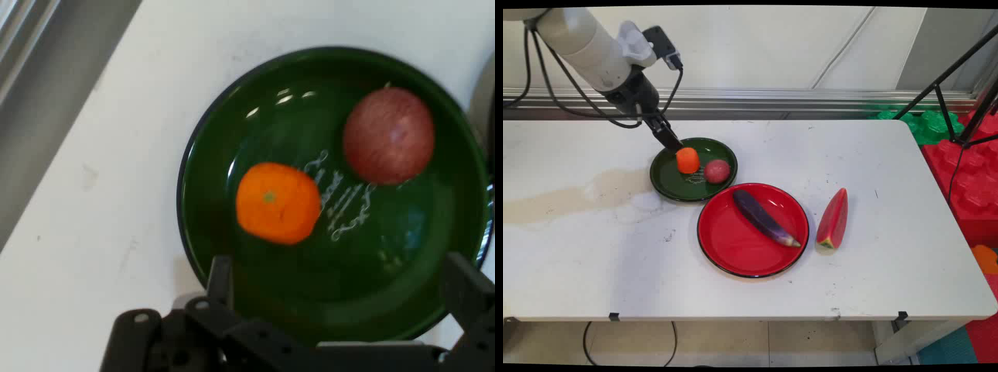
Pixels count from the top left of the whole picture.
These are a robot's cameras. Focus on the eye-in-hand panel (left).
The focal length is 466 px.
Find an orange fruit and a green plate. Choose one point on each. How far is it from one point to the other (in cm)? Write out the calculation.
Orange fruit: pixel (277, 204), depth ≈ 32.2 cm
Green plate: pixel (208, 232), depth ≈ 36.8 cm
Offset across the image ≈ 5.7 cm
Depth offset = 36.8 − 32.2 = 4.6 cm
Distance = √(offset across the image² + depth offset²) = √(5.7² + 4.6²) = 7.3 cm
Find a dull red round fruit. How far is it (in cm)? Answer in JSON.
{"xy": [388, 133], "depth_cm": 30.3}
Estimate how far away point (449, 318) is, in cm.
33.8
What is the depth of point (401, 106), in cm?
30.6
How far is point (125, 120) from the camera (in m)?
0.411
